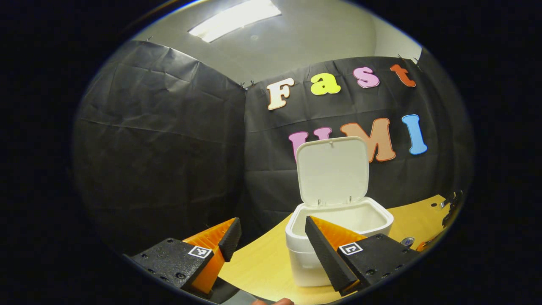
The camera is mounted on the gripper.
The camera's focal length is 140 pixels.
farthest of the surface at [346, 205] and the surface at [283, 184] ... The surface at [283, 184]
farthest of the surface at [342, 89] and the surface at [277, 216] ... The surface at [277, 216]
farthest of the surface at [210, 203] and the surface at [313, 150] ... The surface at [210, 203]
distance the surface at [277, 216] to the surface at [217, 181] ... 0.518m
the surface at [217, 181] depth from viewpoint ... 0.805m
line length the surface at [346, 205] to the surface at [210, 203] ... 0.734m
